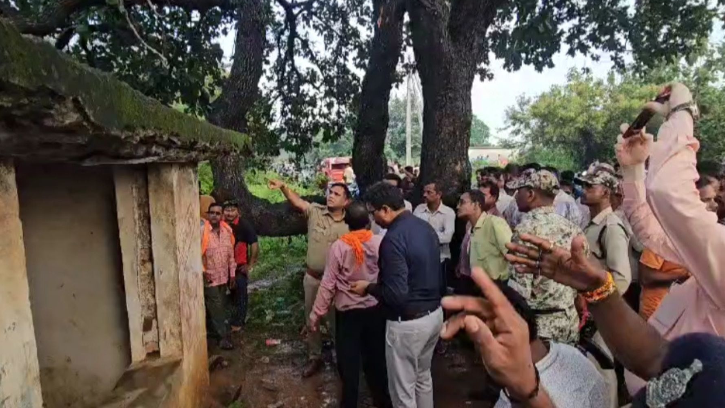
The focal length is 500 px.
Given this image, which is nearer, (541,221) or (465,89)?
(541,221)

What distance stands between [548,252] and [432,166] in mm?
4818

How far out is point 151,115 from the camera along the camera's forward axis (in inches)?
84.1

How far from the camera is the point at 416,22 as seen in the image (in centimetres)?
644

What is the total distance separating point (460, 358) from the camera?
5542mm

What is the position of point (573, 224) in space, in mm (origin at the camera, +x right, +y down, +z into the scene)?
(1377, 135, 3283)

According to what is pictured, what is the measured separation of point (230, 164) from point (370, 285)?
462 cm

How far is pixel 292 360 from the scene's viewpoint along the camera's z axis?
5.68m

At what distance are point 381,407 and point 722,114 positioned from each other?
2023 cm

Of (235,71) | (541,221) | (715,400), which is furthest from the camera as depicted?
(235,71)

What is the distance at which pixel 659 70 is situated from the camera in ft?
74.9

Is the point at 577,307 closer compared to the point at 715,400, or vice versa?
the point at 715,400

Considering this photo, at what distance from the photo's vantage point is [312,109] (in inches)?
366

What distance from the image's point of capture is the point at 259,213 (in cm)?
769

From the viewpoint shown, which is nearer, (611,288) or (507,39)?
(611,288)

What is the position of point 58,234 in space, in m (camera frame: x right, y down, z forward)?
(-1.97, 0.20, 3.20)

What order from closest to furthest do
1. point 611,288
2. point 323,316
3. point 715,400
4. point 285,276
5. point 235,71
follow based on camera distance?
point 715,400 → point 611,288 → point 323,316 → point 235,71 → point 285,276

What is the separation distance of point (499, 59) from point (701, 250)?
11.3m

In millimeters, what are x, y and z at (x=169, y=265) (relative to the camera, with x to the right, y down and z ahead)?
(-1266, 401, 3251)

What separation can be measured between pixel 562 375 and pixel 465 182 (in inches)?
190

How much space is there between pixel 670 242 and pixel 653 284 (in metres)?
1.73

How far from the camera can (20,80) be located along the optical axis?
3.50 ft

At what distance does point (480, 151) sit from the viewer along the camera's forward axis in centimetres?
4928
